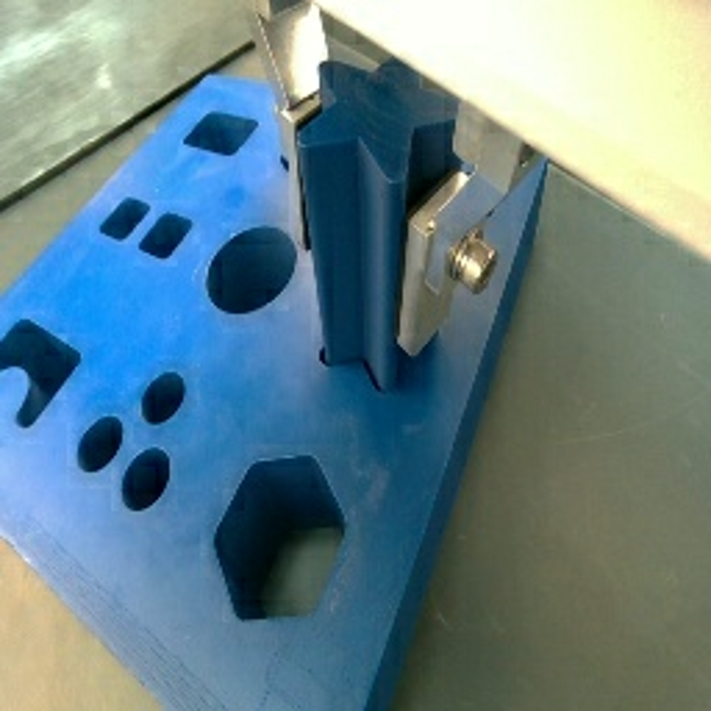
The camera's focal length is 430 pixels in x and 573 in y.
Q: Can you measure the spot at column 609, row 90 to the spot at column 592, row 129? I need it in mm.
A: Around 4 millimetres
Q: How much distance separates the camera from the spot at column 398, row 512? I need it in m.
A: Around 0.134 metres
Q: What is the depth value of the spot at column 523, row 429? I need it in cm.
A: Around 19.3 centimetres
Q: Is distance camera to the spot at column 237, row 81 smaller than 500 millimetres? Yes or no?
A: Yes
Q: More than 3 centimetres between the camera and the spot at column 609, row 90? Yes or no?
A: Yes
